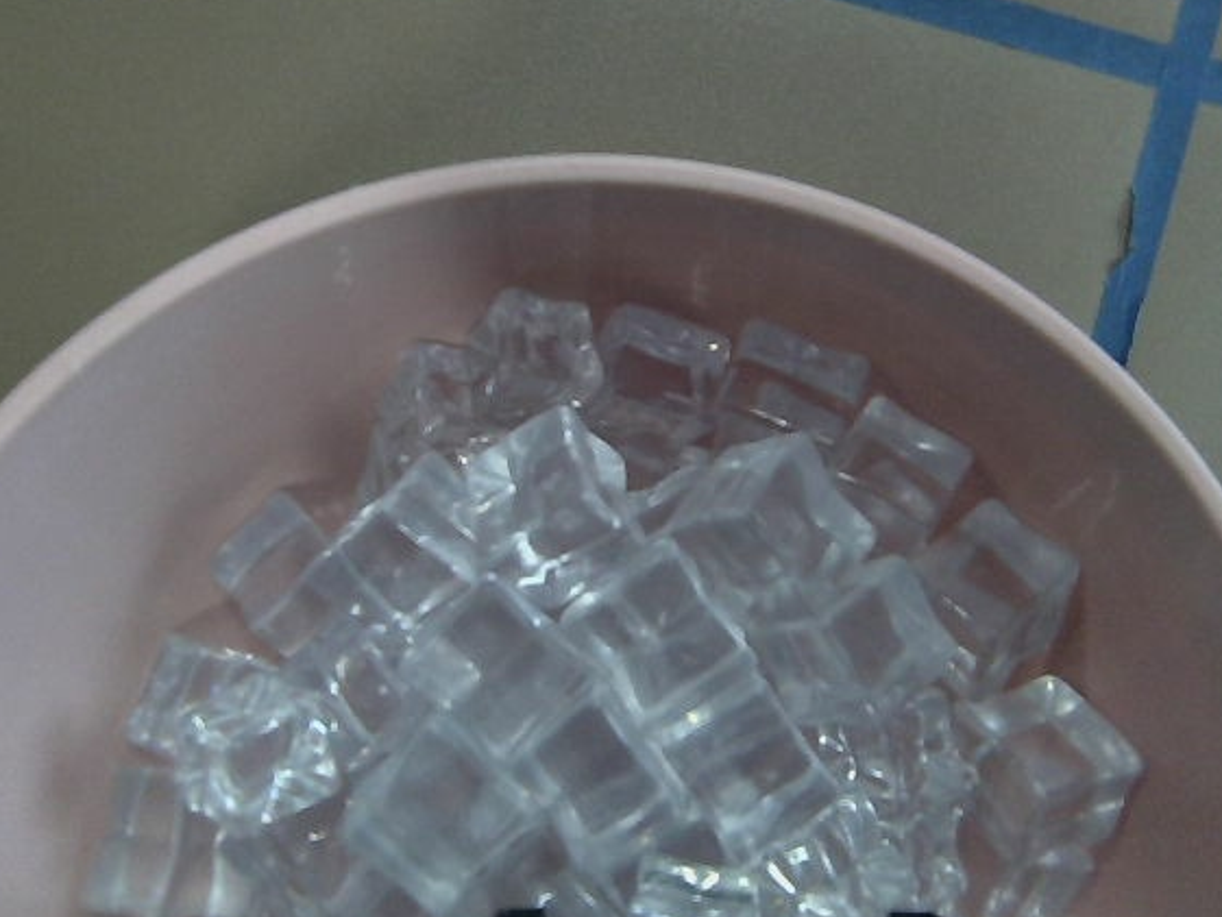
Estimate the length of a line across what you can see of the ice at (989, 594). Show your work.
Real span ≈ 2.6 cm
Endpoints: (942, 538), (1040, 655)
Apparent span = √((1040 − 942)² + (655 − 538)²) = 153 px
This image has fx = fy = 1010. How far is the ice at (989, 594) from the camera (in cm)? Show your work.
Distance = focal length × real span / apparent span = 1010 × 2.6 / 153 = 17.2 cm
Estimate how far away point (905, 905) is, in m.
0.171
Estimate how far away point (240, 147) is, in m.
0.218
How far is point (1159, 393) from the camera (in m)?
0.230
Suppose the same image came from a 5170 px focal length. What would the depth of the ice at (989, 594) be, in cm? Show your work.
Distance = focal length × real span / apparent span = 5170 × 2.6 / 153 = 87.9 cm
